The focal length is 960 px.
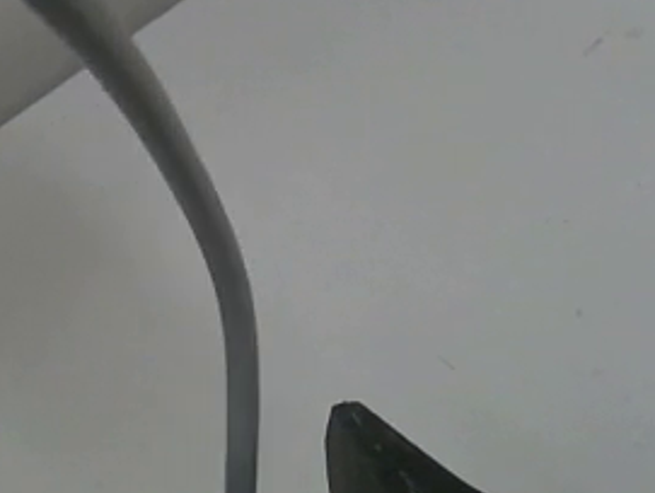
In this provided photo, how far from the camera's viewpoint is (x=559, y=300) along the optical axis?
468 millimetres

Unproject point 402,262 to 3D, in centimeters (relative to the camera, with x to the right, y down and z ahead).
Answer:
(3.7, 0.9, 50.8)

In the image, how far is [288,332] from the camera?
49.5 cm

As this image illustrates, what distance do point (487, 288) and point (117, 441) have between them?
19.9 centimetres

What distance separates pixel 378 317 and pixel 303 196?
0.344ft

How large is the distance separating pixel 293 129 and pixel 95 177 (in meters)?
0.136

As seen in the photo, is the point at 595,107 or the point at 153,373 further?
the point at 595,107

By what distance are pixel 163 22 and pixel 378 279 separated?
329 millimetres

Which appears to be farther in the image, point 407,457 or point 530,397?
point 530,397

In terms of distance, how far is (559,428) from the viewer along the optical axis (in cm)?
42.3

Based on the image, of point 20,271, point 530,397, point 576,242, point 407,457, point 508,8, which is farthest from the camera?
point 508,8

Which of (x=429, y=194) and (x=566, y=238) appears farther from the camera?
(x=429, y=194)

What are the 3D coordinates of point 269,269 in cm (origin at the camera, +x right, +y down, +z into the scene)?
(-3.3, 1.3, 52.8)

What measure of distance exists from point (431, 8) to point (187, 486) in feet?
1.184

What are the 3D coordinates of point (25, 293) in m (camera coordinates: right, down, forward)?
(-0.184, 0.029, 0.564)

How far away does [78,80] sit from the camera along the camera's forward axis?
27.72 inches

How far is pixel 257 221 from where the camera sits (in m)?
0.555

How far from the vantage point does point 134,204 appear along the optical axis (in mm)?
594

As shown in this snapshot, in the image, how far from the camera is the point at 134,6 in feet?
2.674

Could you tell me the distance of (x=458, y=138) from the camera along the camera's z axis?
560 millimetres

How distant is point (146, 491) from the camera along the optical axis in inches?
17.68

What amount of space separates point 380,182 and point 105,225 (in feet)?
0.566

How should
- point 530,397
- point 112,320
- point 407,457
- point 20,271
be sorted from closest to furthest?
point 407,457 < point 530,397 < point 112,320 < point 20,271
